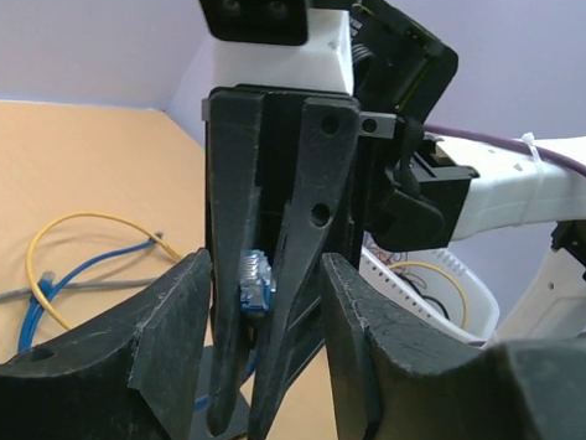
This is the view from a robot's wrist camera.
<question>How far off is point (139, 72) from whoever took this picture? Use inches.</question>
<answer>About 35.9 inches.</answer>
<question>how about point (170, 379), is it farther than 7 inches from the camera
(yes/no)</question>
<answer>No.</answer>
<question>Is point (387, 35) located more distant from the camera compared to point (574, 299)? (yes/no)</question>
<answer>No.</answer>
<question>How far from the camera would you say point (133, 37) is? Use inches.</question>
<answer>About 33.0 inches.</answer>
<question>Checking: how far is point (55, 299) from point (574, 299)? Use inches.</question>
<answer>About 19.7 inches.</answer>
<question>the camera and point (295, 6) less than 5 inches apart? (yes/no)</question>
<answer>No.</answer>
